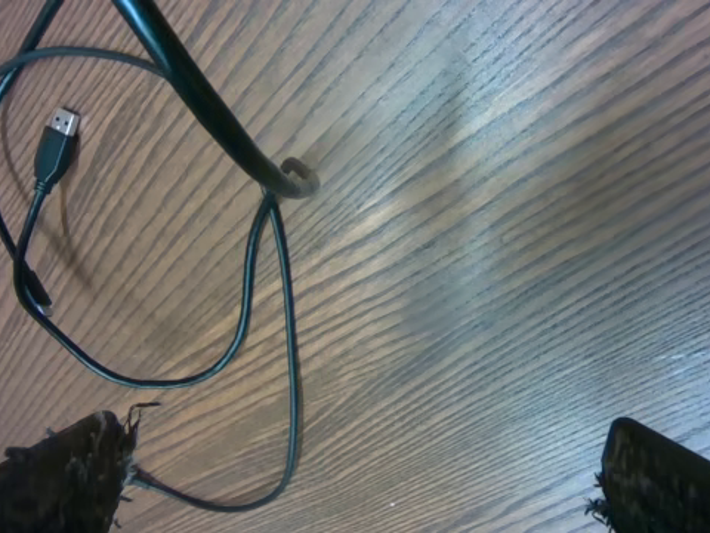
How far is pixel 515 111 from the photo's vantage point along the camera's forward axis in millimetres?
192

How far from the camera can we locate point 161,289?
28.6cm

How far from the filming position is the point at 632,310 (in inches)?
7.84

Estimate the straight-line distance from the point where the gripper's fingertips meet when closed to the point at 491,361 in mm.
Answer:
148

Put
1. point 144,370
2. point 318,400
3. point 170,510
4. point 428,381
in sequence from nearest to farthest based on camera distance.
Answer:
point 428,381, point 318,400, point 144,370, point 170,510

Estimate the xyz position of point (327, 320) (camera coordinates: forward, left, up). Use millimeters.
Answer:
(253, 14, -28)

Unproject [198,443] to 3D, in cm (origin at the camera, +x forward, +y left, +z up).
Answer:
(31.4, 10.1, -11.5)

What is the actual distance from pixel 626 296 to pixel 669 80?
0.086 meters

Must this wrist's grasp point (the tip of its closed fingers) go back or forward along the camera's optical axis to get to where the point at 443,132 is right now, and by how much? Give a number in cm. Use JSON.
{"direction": "forward", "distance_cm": 11.0}

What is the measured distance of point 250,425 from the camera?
294mm

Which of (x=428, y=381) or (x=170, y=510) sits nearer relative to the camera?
(x=428, y=381)

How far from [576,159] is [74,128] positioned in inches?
10.19

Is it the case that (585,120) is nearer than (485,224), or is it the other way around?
(585,120)

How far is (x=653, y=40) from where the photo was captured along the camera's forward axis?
16.9 centimetres

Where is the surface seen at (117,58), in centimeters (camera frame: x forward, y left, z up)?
(24.8, 12.1, 10.6)

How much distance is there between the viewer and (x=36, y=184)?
0.279 metres

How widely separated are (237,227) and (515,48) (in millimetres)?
157

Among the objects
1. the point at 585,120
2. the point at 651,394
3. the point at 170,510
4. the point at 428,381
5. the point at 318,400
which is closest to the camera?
the point at 585,120

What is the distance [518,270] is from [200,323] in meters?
0.181

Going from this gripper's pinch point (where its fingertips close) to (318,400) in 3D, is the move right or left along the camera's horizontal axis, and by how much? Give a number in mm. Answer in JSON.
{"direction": "left", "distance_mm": 24}

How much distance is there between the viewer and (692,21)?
16.4cm

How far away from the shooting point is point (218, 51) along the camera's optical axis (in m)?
0.230

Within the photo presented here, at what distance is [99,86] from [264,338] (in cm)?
16.1

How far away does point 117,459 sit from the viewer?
9.1 centimetres

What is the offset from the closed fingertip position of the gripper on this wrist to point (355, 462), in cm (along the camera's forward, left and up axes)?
(18.0, 0.3, -7.8)

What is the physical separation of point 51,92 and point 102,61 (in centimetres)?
4.2

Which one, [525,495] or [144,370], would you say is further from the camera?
[144,370]
